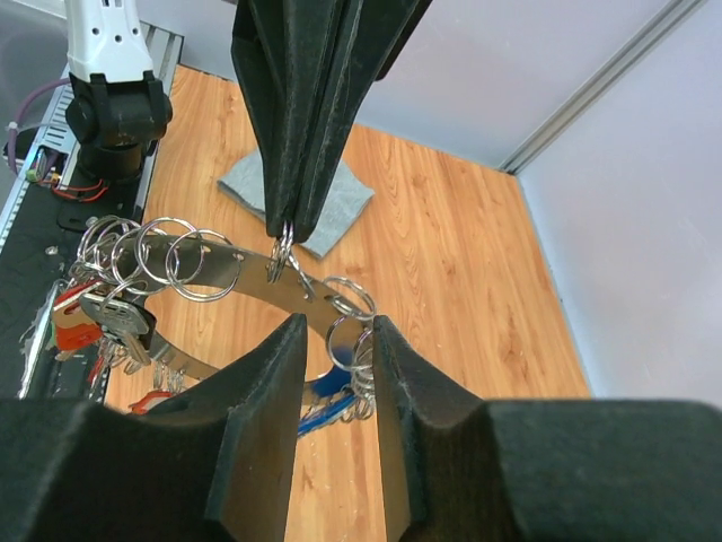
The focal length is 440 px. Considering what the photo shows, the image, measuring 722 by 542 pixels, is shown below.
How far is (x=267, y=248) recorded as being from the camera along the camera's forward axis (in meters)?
0.585

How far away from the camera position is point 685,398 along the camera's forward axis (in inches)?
24.57

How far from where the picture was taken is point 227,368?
0.096 metres

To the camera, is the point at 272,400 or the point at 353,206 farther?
the point at 353,206

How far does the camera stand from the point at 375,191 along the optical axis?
74.1 centimetres

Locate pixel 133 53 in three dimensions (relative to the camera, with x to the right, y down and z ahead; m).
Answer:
(-0.212, -0.203, 0.411)

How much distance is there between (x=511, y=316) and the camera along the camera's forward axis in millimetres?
737

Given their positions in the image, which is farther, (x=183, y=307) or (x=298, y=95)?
(x=183, y=307)

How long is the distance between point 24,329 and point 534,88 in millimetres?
890

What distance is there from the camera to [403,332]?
24.25 inches

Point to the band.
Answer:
(220, 271)

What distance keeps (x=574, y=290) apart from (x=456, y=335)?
1.016ft

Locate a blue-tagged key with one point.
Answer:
[329, 386]

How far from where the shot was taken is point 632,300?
717 millimetres

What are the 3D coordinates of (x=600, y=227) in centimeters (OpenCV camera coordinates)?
(44.3, -7.4, 79.4)

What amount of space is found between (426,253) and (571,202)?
356 millimetres

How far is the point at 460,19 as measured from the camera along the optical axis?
72.4 centimetres

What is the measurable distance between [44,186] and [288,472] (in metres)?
0.527

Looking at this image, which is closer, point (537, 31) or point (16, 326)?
point (16, 326)
